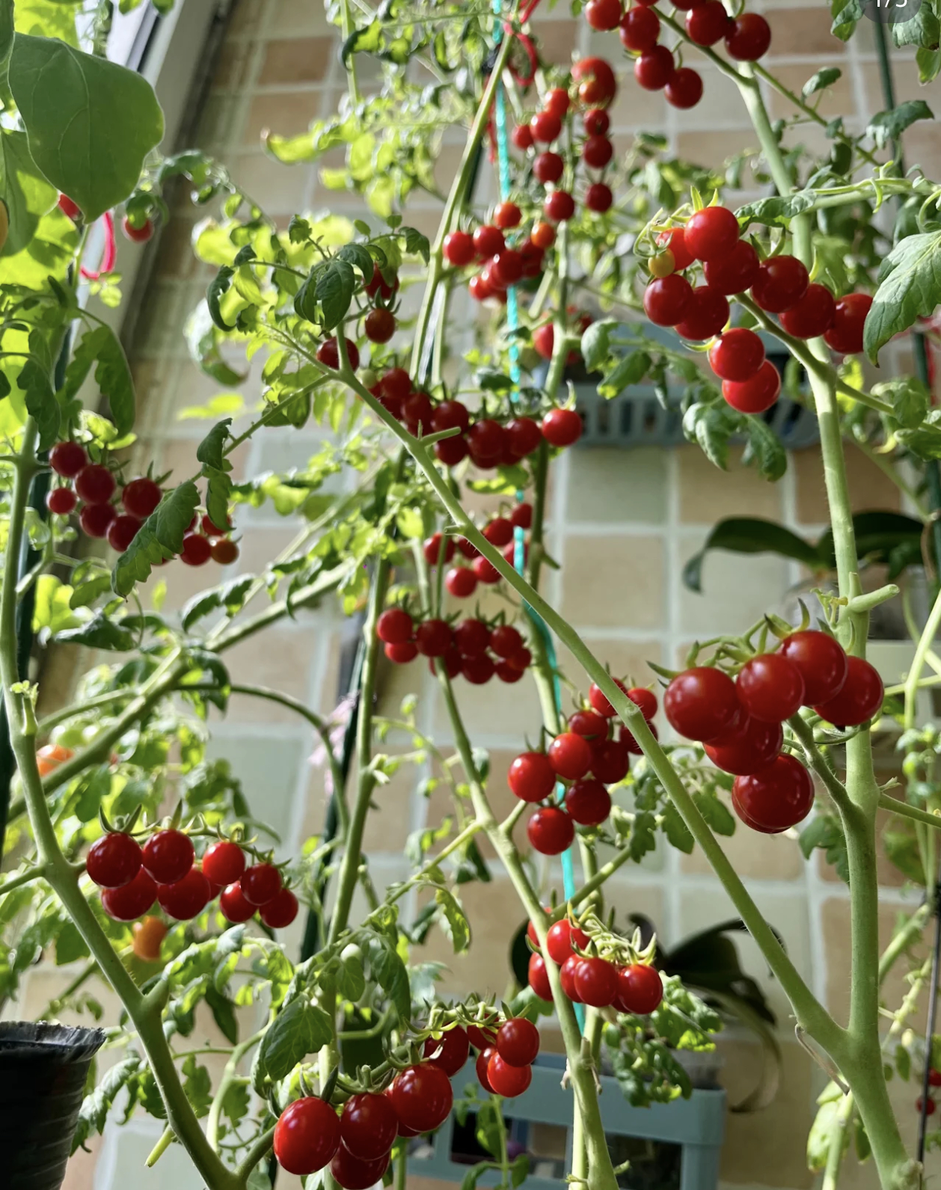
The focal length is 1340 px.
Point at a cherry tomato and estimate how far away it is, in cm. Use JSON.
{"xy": [306, 1135], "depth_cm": 45.6}
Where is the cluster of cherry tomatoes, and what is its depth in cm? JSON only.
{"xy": [765, 292], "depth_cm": 48.8}
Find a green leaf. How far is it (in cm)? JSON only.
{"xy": [84, 119], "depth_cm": 42.8}
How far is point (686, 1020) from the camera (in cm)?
58.3
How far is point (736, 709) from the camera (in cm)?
39.0
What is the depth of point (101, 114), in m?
0.430
